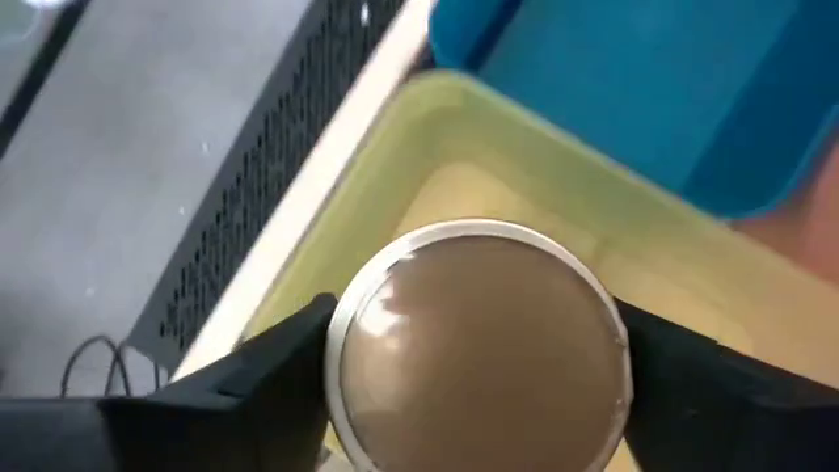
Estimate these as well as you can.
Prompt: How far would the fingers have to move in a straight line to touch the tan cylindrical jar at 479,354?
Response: The tan cylindrical jar at 479,354 is 2.2 cm away.

